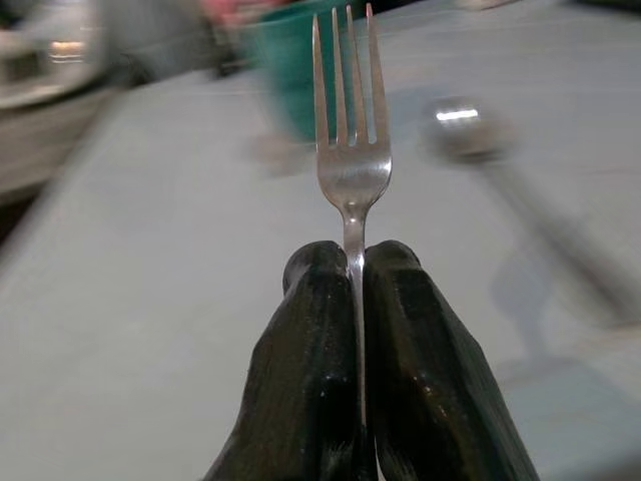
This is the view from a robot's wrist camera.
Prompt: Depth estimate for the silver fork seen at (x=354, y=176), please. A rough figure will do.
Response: ~120 mm

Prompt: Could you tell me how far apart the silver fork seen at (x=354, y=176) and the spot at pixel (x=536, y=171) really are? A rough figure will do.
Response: ~146 mm

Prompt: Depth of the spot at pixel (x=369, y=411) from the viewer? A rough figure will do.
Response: ~71 mm

